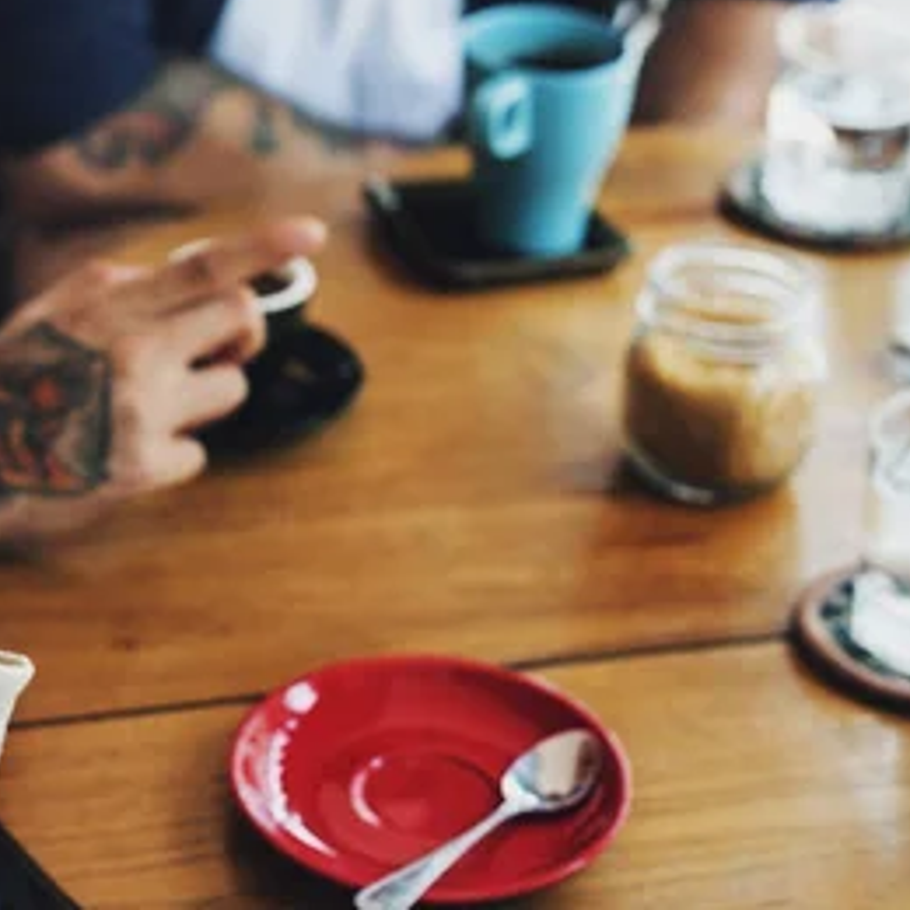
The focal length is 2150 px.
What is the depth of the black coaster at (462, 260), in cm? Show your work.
Edges: (373, 234), (624, 234)
True span ~ 18.1 cm
Span in the image = 624 - 373 = 251 px
Depth = focal length * true span / span in the image = 2150 * 18.1 / 251 = 155.0 cm
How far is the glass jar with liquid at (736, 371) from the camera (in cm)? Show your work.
Edges: (723, 242), (723, 503)
True span ~ 15.1 cm
Span in the image = 503 - 242 = 261 px
Depth = focal length * true span / span in the image = 2150 * 15.1 / 261 = 124.4 cm
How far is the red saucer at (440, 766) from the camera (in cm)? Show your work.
Edges: (227, 779), (630, 779)
True span ~ 19.8 cm
Span in the image = 630 - 227 = 403 px
Depth = focal length * true span / span in the image = 2150 * 19.8 / 403 = 105.6 cm
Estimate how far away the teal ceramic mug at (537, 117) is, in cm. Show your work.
Edges: (547, 4), (547, 261)
True span ~ 18.1 cm
Span in the image = 261 - 4 = 257 px
Depth = focal length * true span / span in the image = 2150 * 18.1 / 257 = 151.4 cm
